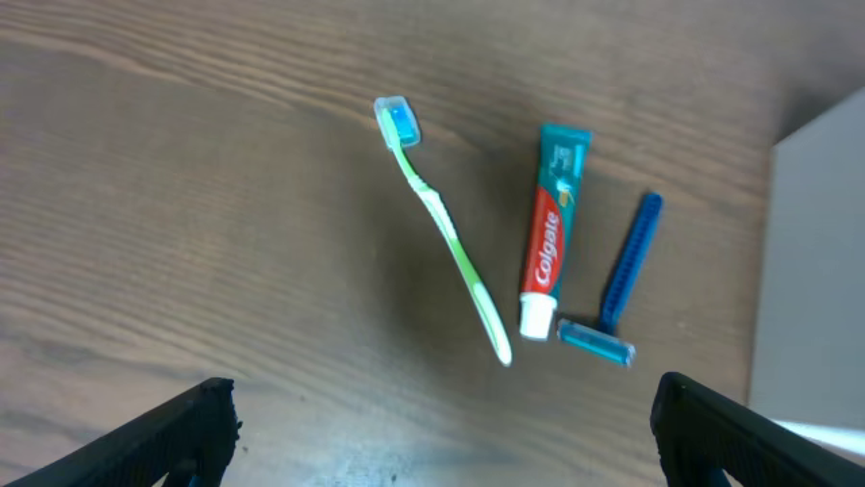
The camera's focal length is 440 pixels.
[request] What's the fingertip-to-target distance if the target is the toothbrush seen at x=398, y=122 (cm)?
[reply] Roughly 23.4 cm.
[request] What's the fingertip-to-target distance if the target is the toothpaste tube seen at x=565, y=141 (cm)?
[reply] Roughly 24.6 cm.
